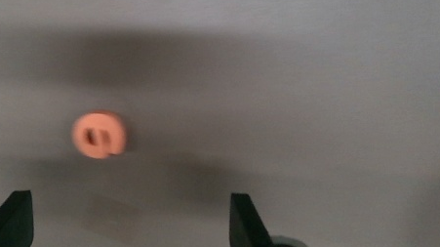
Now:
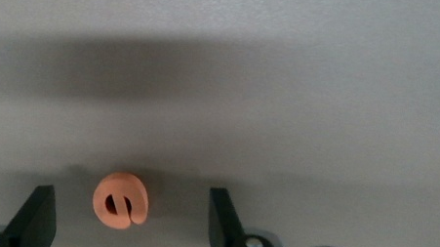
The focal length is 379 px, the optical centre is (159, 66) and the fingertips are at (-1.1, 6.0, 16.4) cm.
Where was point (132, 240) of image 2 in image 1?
[108, 169]
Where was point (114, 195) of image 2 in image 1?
[93, 127]
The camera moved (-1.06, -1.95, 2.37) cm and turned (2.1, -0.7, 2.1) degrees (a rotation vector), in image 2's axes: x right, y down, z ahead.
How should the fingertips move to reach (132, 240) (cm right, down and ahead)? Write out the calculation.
Match in image 1: (108, 169)
Lens distortion: small
With the camera's turn undone = (108, 169) rotated by (-2.1, 0.7, -2.1) degrees = (116, 186)
Parallax in y = 186 - 240 = -54 px
Pixels from centre = 186 - 66 = 120 px
Depth = (focal length * move down - pixels from centre * move ahead) / parallax = (379 * (-1.95) - 120 * 2.37) / (-54) = (-739.05 - 284.4) / (-54) = -1023.45 / (-54) = 19.0 cm
Right of the camera = (x - centre x) * depth / focal length = (132 - 159) * 19.0 / 379 = -1.4 cm
Down from the camera = (y - centre y) * depth / focal length = (240 - 66) * 19.0 / 379 = 8.7 cm
From the fingertips = (right, down, depth) - fingertips = (-1.4, 8.7, 19.0) - (-1.1, 6.0, 16.4) = (-0.3, 2.7, 2.6) cm
Would closing now pinch that exact spot? no
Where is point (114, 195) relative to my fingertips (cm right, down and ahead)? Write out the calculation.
Match in image 1: (93, 127)
Lens distortion: small
With the camera's turn undone = (93, 127) rotated by (-2.1, 0.7, -2.1) degrees = (100, 144)
Parallax in y = 144 - 195 = -51 px
Pixels from centre = 144 - 66 = 78 px
Depth = (focal length * move down - pixels from centre * move ahead) / parallax = (379 * (-1.95) - 78 * 2.37) / (-51) = (-739.05 - 184.86) / (-51) = -923.91 / (-51) = 18.1 cm
Right of the camera = (x - centre x) * depth / focal length = (114 - 159) * 18.1 / 379 = -2.1 cm
Down from the camera = (y - centre y) * depth / focal length = (195 - 66) * 18.1 / 379 = 6.2 cm
From the fingertips = (right, down, depth) - fingertips = (-2.1, 6.2, 18.1) - (-1.1, 6.0, 16.4) = (-1.0, 0.2, 1.7) cm
Would closing now pinch that exact spot? no
